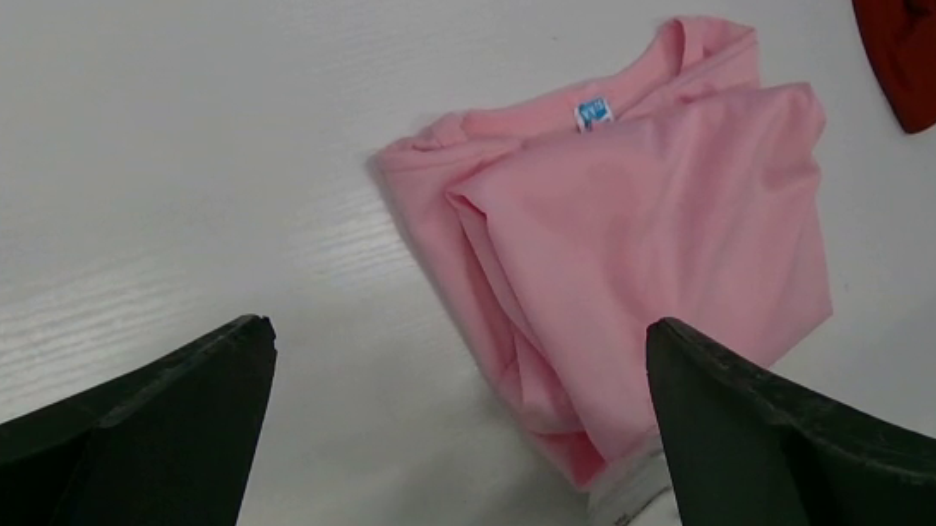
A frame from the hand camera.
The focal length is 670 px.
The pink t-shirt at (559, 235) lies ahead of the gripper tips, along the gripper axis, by 145mm.
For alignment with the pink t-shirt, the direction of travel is right.
